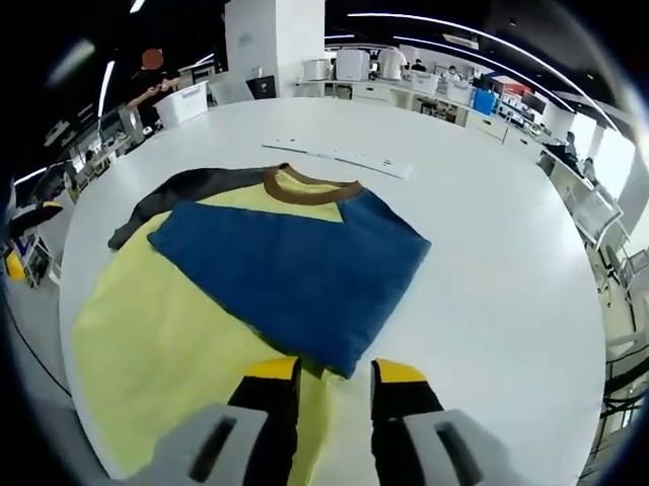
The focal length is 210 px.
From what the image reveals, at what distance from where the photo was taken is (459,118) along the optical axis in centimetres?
287.4

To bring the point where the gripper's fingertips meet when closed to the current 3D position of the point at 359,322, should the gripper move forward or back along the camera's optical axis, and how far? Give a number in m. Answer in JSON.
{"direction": "forward", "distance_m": 0.020}

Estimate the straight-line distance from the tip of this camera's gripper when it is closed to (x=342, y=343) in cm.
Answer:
1.2

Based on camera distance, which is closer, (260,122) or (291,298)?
(291,298)

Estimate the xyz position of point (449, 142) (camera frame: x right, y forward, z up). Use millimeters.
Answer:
(298, 426, 303)

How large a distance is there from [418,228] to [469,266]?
0.07 meters

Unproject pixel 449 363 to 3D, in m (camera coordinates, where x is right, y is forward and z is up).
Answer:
(0.087, 0.130, -0.078)

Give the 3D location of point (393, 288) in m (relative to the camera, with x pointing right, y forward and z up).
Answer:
(0.049, 0.166, -0.022)

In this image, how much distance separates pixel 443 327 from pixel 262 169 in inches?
12.44

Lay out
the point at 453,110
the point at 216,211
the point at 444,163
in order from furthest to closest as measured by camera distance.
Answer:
1. the point at 453,110
2. the point at 444,163
3. the point at 216,211

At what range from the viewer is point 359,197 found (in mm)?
239

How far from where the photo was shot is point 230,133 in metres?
0.47

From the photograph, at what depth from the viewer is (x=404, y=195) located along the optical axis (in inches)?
10.08

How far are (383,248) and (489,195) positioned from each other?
249mm

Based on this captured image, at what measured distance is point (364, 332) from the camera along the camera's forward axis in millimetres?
143

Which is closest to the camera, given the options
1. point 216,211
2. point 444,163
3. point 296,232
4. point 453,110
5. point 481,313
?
point 481,313

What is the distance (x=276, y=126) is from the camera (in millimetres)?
468

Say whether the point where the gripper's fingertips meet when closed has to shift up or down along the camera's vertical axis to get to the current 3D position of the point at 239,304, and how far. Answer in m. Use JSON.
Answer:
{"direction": "up", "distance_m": 0.020}

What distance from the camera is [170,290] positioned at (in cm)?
16.5

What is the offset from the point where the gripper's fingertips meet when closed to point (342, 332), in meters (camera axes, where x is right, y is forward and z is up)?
(-0.005, 0.016, 0.005)

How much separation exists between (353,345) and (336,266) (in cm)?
6.8

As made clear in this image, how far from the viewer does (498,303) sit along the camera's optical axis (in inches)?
6.22

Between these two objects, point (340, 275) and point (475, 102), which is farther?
point (475, 102)

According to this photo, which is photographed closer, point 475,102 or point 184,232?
point 184,232

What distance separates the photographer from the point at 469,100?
126.2 centimetres

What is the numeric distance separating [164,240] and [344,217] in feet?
0.73

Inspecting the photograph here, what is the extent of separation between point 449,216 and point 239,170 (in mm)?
319
